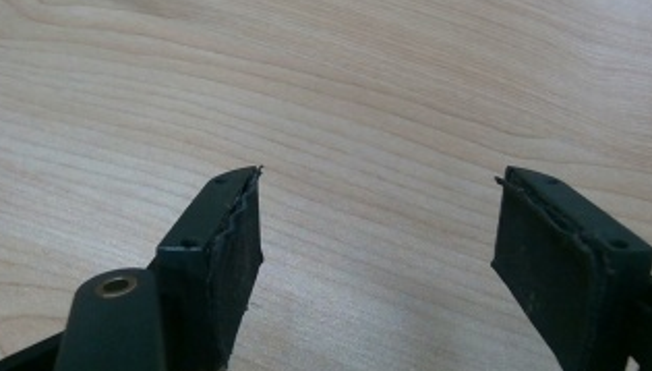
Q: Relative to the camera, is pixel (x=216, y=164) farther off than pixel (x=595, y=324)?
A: yes
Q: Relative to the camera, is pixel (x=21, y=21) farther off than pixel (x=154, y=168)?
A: yes
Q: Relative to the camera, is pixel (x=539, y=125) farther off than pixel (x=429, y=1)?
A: no
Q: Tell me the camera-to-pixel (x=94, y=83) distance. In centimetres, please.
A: ~17.7 cm
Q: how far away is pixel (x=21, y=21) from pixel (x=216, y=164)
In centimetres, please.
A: ~11.7 cm
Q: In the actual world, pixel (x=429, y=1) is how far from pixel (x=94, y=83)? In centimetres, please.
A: ~14.9 cm
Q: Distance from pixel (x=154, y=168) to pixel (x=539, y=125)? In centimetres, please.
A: ~14.3 cm
